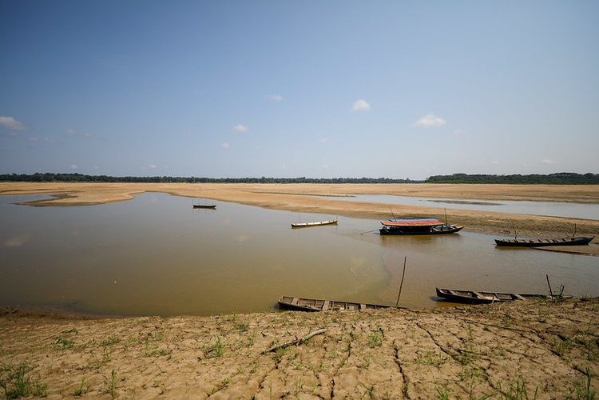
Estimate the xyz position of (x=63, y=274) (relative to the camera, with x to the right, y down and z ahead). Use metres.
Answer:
(-12.87, 4.07, 14.01)

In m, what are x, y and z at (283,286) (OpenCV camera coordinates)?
(-0.78, 4.35, 12.91)

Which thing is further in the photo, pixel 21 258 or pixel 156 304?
pixel 21 258

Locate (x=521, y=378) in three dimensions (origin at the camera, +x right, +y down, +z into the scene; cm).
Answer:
(450, 361, 521)

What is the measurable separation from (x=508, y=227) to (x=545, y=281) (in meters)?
15.5

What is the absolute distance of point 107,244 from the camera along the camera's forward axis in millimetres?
19891

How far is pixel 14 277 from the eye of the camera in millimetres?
13594

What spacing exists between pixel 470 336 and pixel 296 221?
25418 millimetres

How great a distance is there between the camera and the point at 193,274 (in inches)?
563

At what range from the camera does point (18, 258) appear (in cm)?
1627

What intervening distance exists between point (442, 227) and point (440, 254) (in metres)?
7.27

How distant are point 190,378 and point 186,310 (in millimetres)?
5724

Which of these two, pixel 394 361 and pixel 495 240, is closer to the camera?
pixel 394 361

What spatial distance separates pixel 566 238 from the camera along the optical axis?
2214 centimetres

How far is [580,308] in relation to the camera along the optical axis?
8.59m

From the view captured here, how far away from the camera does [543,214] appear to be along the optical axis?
111ft

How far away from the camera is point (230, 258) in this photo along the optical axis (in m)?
17.1

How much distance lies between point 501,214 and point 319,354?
37.5m

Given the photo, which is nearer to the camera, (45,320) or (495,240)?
(45,320)

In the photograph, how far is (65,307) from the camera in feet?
35.5

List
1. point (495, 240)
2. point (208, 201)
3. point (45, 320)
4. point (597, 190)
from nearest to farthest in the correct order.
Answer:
point (45, 320), point (495, 240), point (208, 201), point (597, 190)

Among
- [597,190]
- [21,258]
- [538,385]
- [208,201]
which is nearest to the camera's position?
[538,385]

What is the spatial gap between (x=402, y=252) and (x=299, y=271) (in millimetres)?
9158
